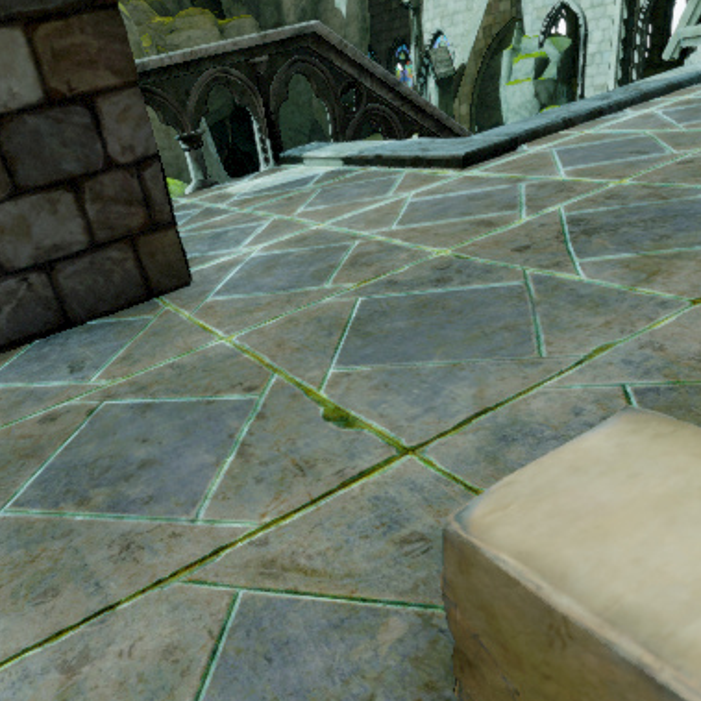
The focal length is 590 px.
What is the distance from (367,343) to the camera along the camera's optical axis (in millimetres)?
2270

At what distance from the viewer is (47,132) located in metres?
2.71

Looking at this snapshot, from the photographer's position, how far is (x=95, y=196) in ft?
9.52

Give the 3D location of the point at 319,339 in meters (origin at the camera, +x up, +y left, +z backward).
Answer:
(0.03, 0.14, -2.36)

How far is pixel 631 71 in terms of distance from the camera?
27.7 metres

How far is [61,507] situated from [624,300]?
6.55 feet

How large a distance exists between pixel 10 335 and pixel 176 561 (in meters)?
2.06

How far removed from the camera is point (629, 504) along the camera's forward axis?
0.71 m

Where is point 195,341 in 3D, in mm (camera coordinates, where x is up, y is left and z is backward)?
(33, 689, -2544)

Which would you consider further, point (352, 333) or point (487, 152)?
point (487, 152)

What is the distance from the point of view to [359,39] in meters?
35.0

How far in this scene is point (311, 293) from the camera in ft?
9.43

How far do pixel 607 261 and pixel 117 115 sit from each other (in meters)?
2.29

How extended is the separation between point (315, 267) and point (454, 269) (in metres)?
0.75

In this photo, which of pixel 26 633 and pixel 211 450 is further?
pixel 211 450

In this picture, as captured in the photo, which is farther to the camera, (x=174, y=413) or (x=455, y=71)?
(x=455, y=71)

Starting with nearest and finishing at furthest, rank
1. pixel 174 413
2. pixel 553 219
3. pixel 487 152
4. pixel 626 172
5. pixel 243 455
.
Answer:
pixel 243 455 < pixel 174 413 < pixel 553 219 < pixel 626 172 < pixel 487 152

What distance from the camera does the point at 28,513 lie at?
1.53 meters

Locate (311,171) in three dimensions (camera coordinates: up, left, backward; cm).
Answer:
(172, 44, -614)

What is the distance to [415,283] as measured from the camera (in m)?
2.77

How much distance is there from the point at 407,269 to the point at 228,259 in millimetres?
1248

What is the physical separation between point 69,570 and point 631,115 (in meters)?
5.70

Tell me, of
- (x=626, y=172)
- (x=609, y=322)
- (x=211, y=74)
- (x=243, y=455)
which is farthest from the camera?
(x=211, y=74)
